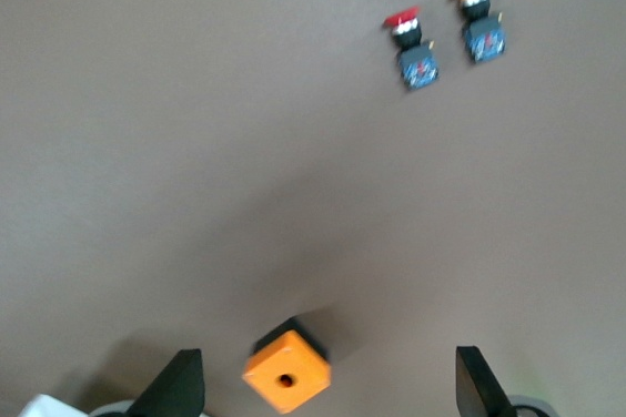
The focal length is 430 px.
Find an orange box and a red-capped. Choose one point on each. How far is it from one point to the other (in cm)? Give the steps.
Orange box: pixel (286, 372), depth ≈ 51.9 cm
Red-capped: pixel (407, 14), depth ≈ 43.0 cm
Difference across the image ≈ 41.8 cm
Depth difference = 51.9 - 43.0 = 8.9 cm
Straight-line distance = √(difference across the image² + depth difference²) = √(41.8² + 8.9²) = 42.7 cm
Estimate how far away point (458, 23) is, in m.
0.460
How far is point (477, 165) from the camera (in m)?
0.512
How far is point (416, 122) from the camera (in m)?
0.493
